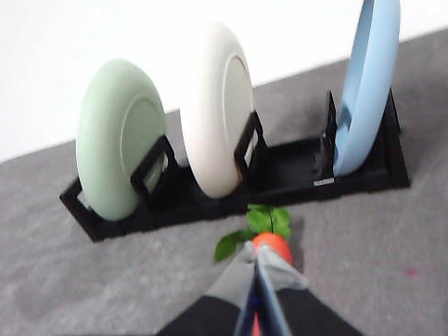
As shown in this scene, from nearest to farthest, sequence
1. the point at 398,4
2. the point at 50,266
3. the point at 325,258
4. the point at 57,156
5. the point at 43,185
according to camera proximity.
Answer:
the point at 398,4 → the point at 325,258 → the point at 50,266 → the point at 43,185 → the point at 57,156

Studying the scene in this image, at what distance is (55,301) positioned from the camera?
1.602ft

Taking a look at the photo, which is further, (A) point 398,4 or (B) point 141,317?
(B) point 141,317

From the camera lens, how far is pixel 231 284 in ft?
0.337

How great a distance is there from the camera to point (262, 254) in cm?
12.2

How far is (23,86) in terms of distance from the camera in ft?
3.002

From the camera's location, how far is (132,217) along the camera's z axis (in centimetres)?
52.9

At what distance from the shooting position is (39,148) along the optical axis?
3.289ft

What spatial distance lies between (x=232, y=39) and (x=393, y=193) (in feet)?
0.746

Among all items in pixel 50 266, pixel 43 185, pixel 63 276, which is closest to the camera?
pixel 63 276

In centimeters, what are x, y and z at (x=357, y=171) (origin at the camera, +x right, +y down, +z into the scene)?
(13.8, 0.4, 42.2)

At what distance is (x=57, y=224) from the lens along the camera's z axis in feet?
2.148

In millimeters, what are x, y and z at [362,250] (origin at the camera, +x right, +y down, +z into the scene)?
(123, 73, 364)

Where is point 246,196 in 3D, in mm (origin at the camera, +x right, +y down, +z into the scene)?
(26, 32, 465)

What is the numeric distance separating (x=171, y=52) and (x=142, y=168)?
368 mm

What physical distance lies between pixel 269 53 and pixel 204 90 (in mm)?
424

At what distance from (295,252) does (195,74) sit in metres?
0.190

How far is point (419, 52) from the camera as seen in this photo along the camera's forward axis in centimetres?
64.4

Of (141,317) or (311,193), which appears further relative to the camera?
(311,193)

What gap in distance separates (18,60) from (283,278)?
92.0cm

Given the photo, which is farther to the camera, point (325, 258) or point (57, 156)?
point (57, 156)

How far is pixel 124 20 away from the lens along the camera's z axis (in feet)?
2.597

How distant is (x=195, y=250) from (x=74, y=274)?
16.4 cm
